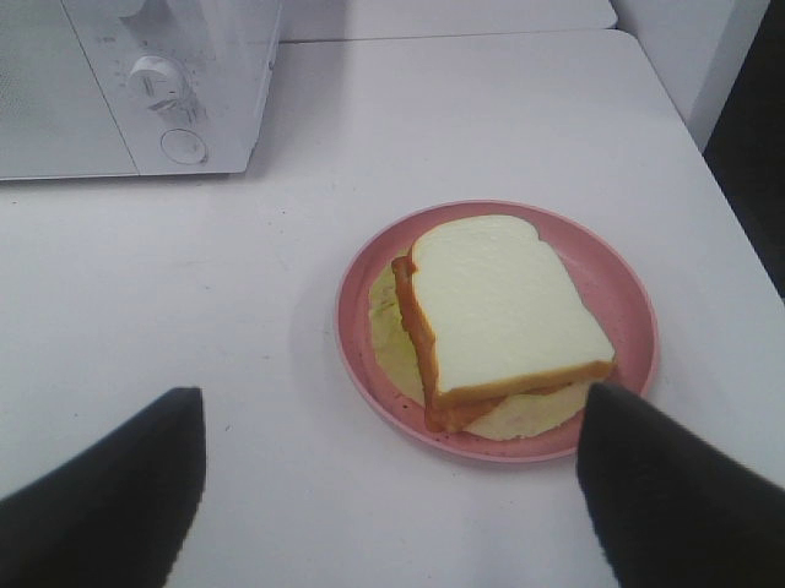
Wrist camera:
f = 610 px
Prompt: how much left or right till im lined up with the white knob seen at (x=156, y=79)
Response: Left 6.3 in

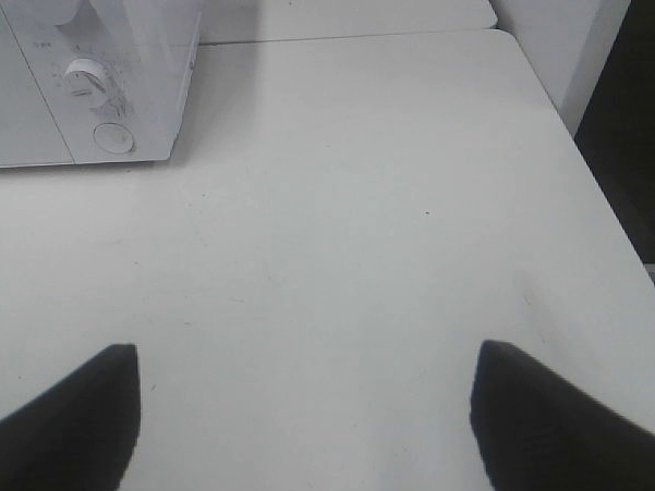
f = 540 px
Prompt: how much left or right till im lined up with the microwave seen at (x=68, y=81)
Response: Left 7.2 in

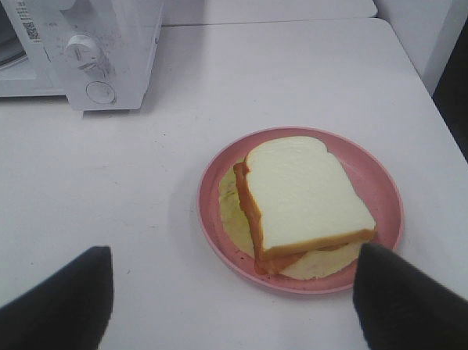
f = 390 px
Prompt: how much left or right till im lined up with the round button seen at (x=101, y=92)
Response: Left 6.3 in

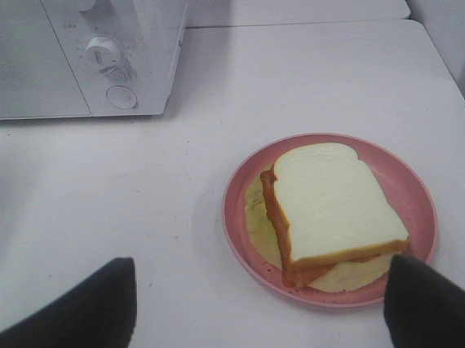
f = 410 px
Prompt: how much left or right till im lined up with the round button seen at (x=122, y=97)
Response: Left 6.3 in

